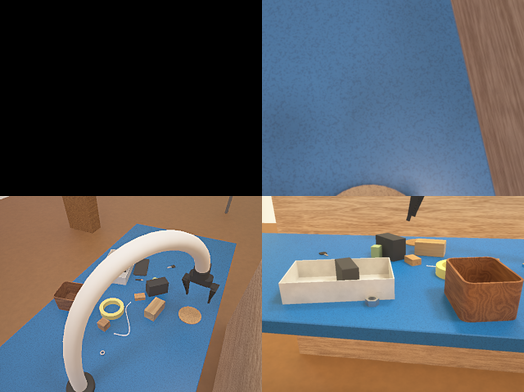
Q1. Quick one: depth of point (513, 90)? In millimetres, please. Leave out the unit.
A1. 462

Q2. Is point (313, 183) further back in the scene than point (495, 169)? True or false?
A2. false

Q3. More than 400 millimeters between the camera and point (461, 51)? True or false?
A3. false

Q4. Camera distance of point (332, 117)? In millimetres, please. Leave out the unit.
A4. 206

